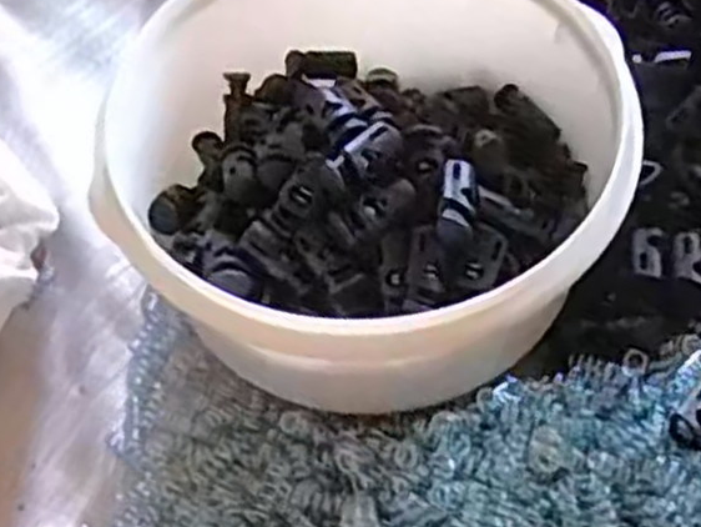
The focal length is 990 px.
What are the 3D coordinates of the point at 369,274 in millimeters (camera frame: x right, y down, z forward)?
(6, 3, 298)

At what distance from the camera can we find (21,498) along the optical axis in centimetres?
32.0

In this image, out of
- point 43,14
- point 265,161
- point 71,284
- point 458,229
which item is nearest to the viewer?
point 458,229

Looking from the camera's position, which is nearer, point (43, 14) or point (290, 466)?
point (290, 466)

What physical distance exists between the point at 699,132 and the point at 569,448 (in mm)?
123

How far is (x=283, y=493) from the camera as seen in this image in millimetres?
301

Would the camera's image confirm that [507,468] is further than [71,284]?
No

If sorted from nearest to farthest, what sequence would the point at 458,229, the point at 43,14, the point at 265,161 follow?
the point at 458,229
the point at 265,161
the point at 43,14

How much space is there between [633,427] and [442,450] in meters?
0.06

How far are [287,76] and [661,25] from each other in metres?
0.14

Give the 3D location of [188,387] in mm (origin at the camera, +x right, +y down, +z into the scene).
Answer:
(-55, 42, 340)

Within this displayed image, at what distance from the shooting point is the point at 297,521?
11.65 inches

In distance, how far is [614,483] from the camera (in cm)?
28.9

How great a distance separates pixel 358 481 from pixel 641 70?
0.17 m

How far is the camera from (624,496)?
0.29 m

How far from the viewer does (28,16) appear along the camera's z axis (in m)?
0.43

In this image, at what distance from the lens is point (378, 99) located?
0.33 meters

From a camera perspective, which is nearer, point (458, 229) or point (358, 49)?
point (458, 229)

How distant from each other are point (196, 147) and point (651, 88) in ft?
0.54

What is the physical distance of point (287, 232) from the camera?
0.31 metres

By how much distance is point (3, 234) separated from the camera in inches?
13.19

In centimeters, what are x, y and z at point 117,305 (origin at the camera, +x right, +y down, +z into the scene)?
(-8.3, 1.5, 35.6)

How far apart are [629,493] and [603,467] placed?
0.01 m
